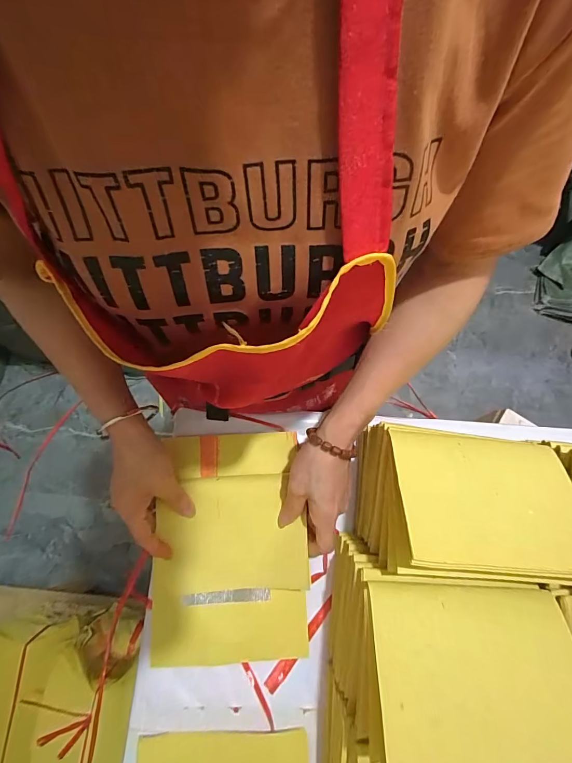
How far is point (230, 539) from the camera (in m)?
0.37
